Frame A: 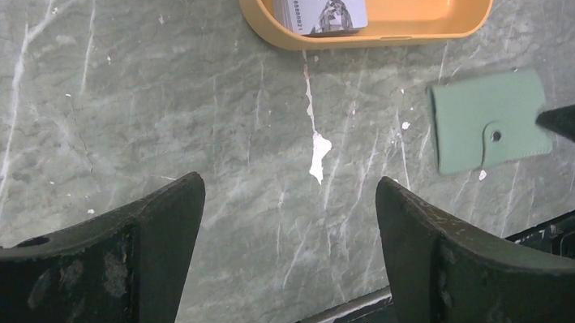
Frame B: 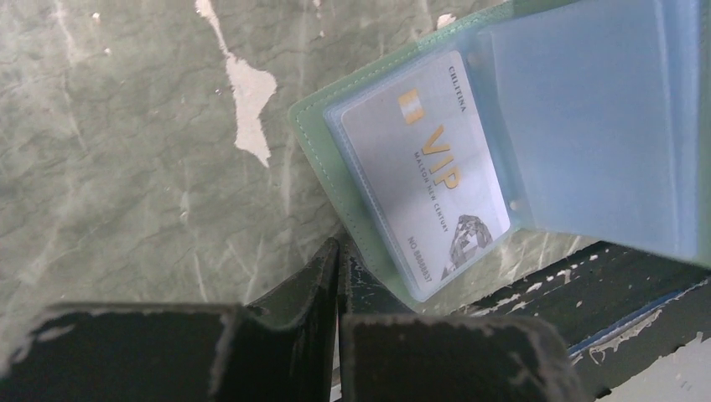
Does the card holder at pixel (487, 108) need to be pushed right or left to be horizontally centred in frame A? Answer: Left
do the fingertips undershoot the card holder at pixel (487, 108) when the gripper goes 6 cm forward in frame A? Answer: Yes
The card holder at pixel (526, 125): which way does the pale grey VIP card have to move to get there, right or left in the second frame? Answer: Right
